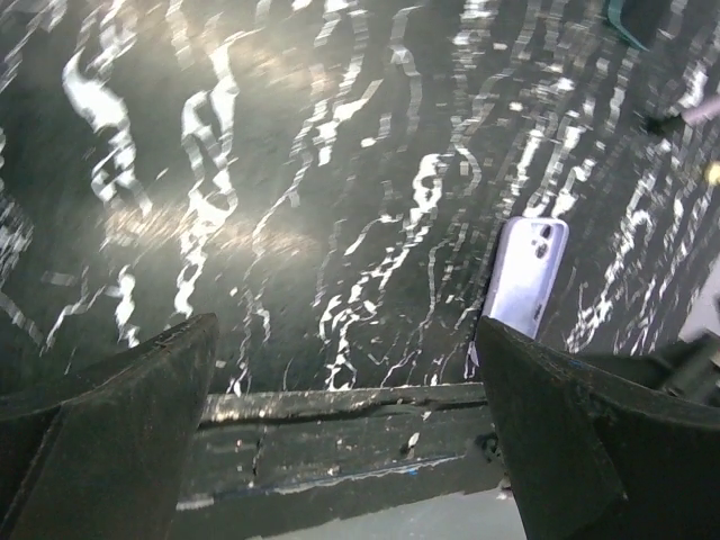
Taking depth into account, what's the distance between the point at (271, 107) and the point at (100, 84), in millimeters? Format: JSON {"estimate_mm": 88}
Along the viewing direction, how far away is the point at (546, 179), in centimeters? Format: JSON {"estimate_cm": 39.4}
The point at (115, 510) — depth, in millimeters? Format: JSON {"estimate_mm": 86}
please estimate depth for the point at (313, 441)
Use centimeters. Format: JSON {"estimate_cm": 37.9}
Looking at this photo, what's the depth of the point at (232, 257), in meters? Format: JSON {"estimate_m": 0.280}
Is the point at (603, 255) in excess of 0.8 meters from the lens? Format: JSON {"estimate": false}
